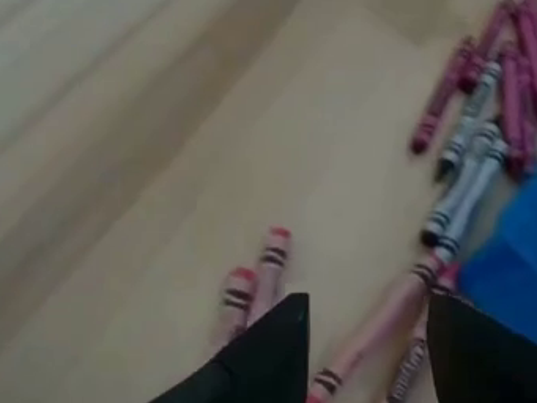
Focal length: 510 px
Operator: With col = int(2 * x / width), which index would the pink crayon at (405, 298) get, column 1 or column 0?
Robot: column 1
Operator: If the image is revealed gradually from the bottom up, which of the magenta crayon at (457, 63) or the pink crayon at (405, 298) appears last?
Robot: the magenta crayon
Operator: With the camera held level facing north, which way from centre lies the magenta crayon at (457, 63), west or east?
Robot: east
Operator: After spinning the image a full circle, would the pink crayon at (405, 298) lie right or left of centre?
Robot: right
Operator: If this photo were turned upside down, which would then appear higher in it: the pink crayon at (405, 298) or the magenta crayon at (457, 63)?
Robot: the pink crayon
